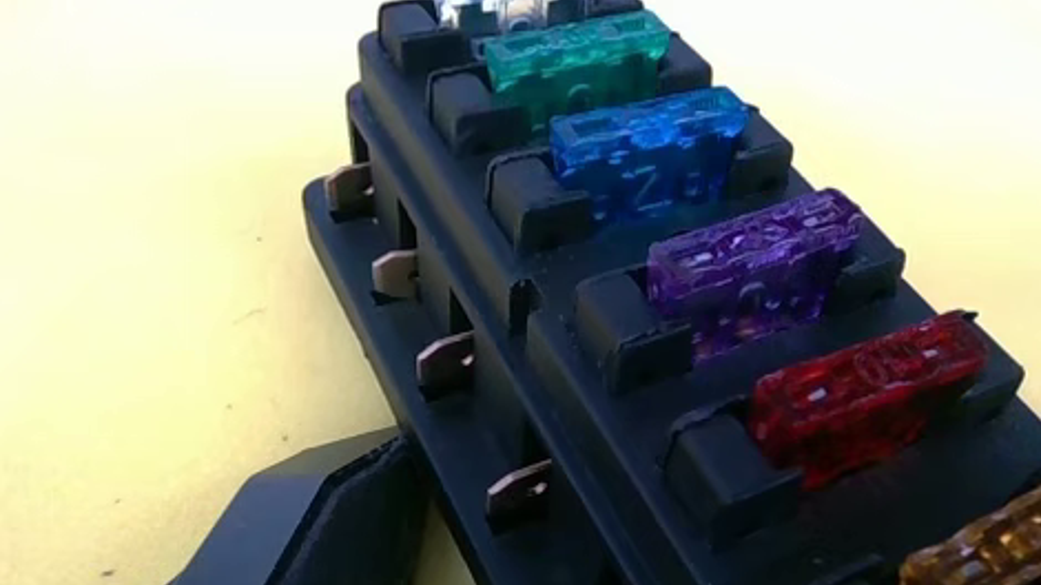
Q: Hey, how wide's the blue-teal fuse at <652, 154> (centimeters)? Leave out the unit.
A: 1.2
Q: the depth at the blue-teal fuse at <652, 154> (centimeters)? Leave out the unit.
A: 9.2
